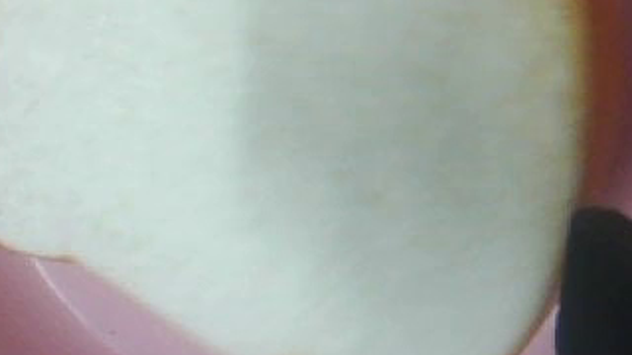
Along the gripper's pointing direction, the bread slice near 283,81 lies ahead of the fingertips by 64mm.
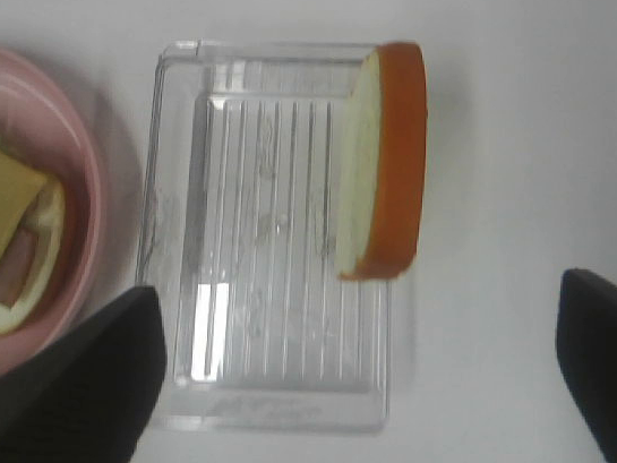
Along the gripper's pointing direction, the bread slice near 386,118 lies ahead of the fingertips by 102mm.
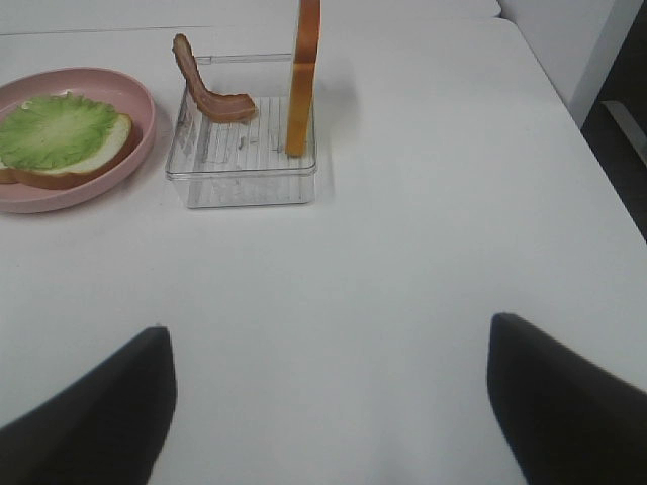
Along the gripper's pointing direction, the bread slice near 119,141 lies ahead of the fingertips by 397mm.
